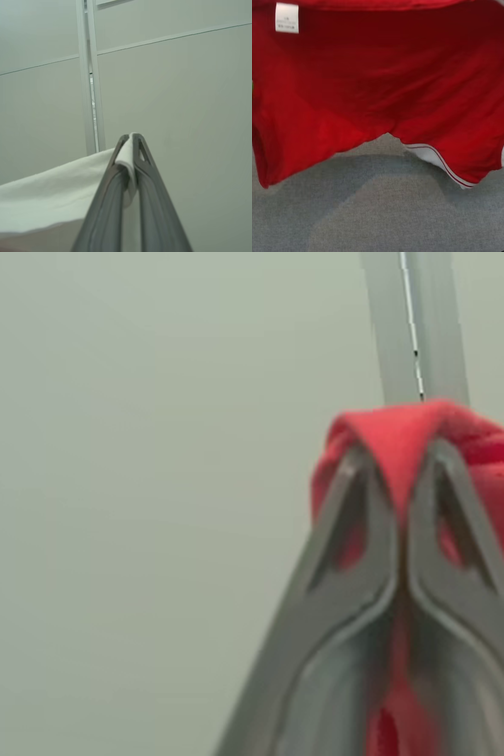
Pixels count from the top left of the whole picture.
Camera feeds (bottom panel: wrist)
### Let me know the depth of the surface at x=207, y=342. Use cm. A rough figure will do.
65 cm.

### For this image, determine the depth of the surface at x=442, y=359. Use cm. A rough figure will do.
66 cm.

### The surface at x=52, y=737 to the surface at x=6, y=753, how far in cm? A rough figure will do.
3 cm.

